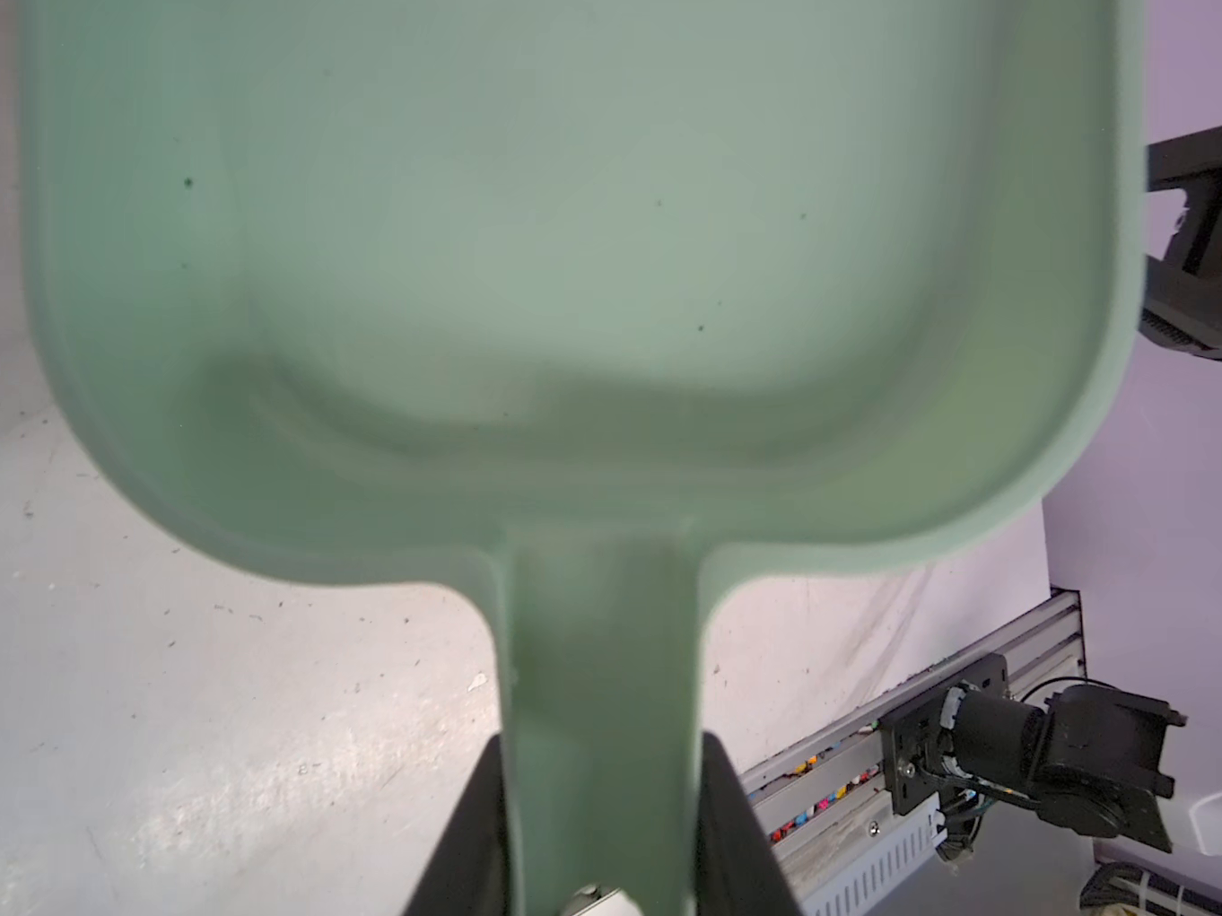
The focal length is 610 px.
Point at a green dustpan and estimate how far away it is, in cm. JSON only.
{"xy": [581, 224], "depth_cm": 9.4}
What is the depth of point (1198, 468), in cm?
62.1
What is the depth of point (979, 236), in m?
0.091
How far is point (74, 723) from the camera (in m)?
0.201
